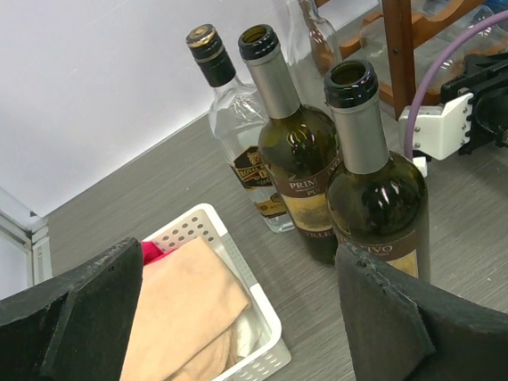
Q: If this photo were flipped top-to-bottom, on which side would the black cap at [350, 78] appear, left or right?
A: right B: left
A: A
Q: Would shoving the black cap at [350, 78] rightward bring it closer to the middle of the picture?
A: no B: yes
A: A
